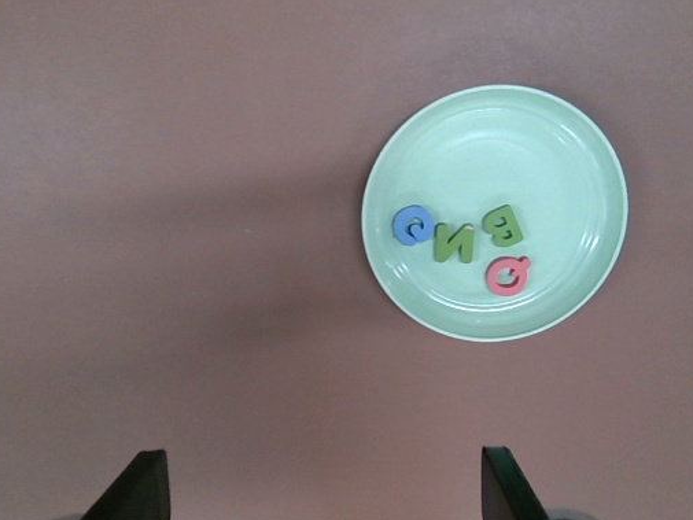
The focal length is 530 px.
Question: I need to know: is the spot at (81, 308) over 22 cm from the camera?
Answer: yes

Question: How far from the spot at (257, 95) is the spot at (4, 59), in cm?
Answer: 20.9

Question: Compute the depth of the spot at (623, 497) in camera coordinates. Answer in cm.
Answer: 47.7

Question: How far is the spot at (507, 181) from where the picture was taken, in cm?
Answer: 40.9

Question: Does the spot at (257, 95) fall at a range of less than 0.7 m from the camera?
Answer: yes

